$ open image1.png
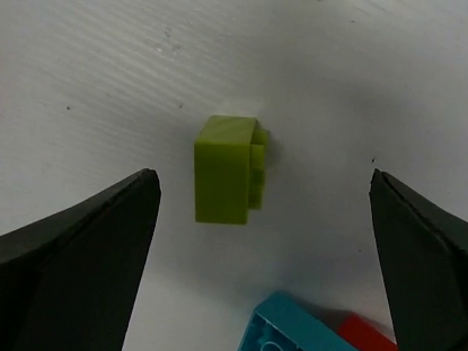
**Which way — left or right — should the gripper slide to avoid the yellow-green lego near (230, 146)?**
Right.

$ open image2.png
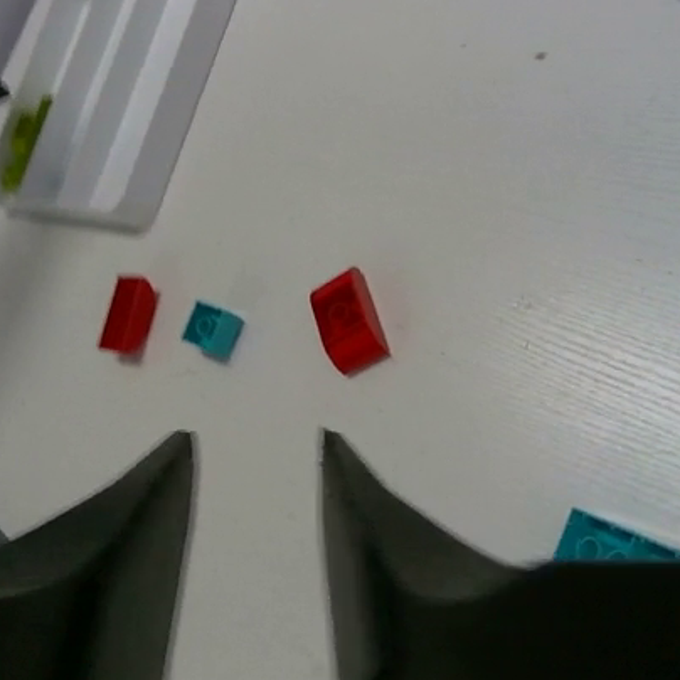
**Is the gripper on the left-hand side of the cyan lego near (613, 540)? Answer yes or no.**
Yes.

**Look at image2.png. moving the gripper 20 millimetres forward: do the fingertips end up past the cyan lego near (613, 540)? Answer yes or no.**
No.

